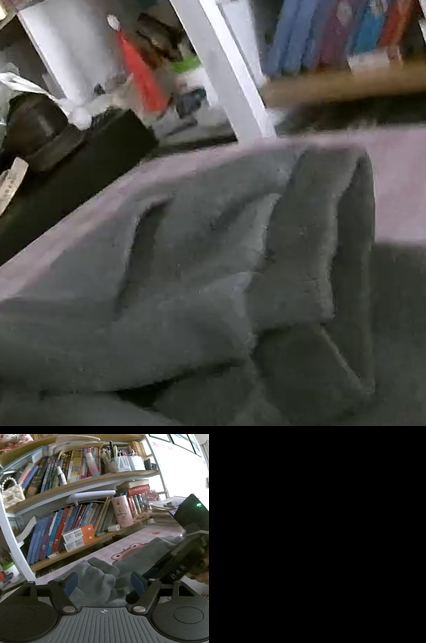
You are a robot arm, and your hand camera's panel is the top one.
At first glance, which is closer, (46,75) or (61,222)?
(61,222)

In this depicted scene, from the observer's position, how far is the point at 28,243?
0.62 m

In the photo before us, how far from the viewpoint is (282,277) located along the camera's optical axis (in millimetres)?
172

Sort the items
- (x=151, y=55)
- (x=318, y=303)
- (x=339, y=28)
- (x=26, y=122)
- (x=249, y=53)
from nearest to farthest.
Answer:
(x=318, y=303), (x=339, y=28), (x=249, y=53), (x=26, y=122), (x=151, y=55)

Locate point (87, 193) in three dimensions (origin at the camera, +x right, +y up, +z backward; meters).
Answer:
(-0.162, 0.028, -0.677)

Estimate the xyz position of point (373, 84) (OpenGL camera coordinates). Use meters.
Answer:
(0.147, 0.124, -0.467)

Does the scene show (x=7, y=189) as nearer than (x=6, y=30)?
Yes

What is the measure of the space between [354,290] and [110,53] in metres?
0.87

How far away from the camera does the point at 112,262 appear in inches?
7.93

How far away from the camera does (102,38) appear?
0.93 metres

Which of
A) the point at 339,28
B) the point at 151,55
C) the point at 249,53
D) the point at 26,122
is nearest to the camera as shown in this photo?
the point at 339,28

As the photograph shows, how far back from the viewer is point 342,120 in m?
0.55

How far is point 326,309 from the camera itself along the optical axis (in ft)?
0.51

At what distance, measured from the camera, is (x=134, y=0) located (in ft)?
3.19

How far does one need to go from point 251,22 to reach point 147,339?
0.50m

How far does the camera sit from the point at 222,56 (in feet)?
1.74

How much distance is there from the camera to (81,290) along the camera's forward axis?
19.2 centimetres

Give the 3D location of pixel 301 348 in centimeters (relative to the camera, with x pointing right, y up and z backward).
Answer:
(2.7, -4.1, -15.7)

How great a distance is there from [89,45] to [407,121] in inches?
24.10

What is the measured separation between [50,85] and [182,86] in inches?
12.90

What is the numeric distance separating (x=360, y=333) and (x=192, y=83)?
55.7cm

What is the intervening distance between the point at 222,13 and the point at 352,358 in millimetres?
476

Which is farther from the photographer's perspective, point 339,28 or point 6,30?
point 6,30
